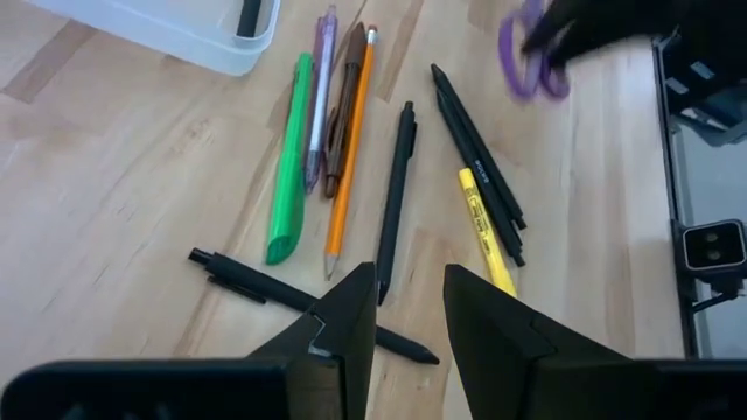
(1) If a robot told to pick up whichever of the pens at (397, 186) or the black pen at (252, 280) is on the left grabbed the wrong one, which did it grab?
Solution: the pens
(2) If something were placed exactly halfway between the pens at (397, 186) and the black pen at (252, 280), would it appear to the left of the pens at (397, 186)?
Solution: yes
